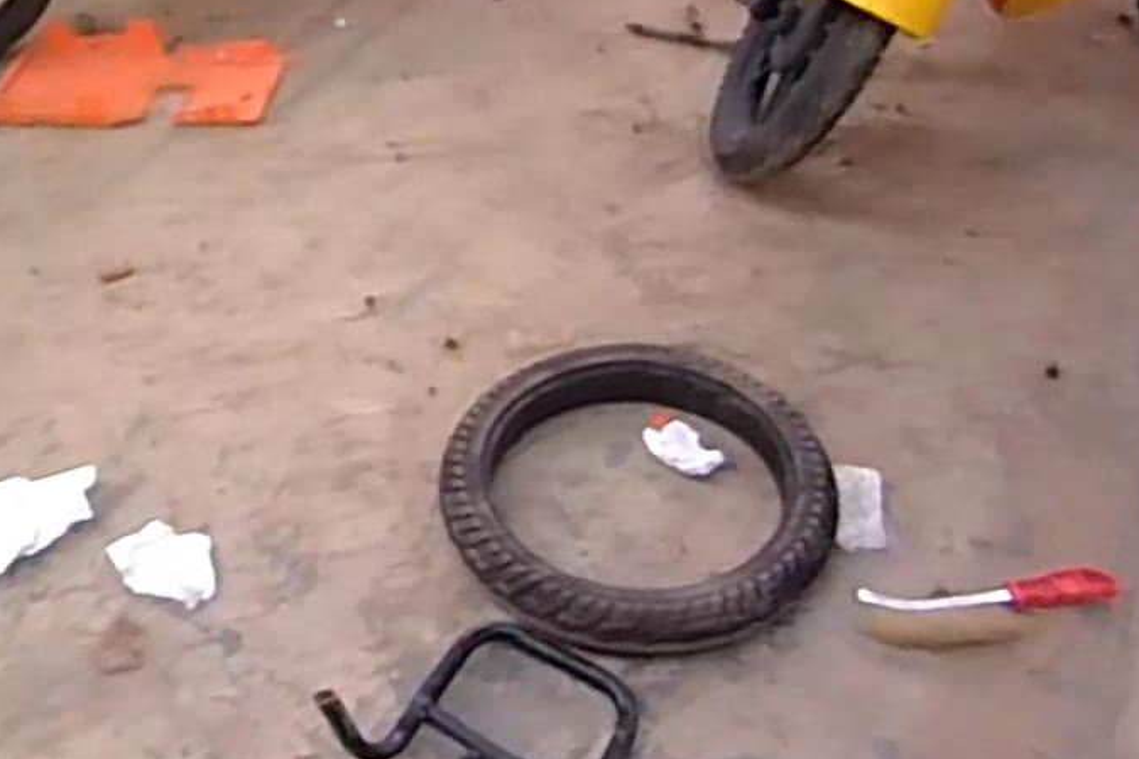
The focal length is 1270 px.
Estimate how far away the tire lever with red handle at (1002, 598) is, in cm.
111.5
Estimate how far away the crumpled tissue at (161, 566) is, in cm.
118.6
